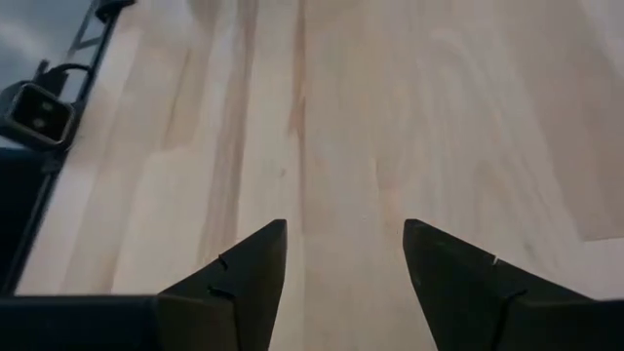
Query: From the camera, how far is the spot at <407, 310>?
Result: approx. 15.6 cm
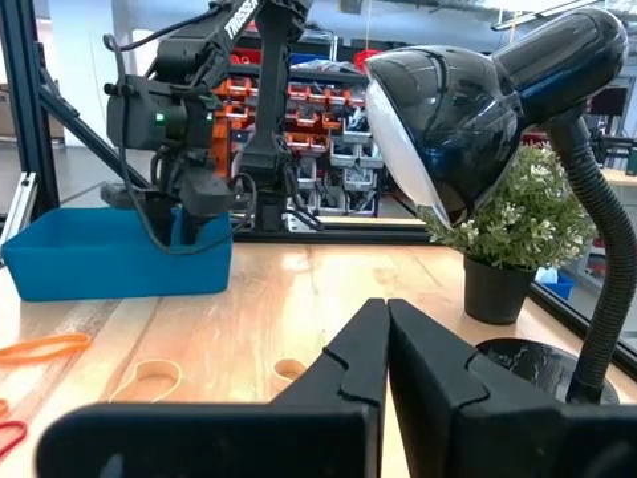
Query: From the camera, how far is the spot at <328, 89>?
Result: approx. 230.4 cm
